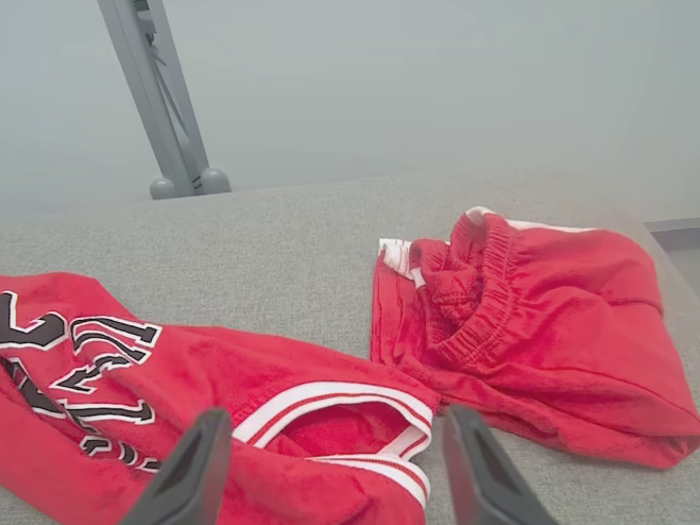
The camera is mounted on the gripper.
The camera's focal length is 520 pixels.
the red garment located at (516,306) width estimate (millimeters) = 164
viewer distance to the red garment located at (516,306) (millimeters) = 278
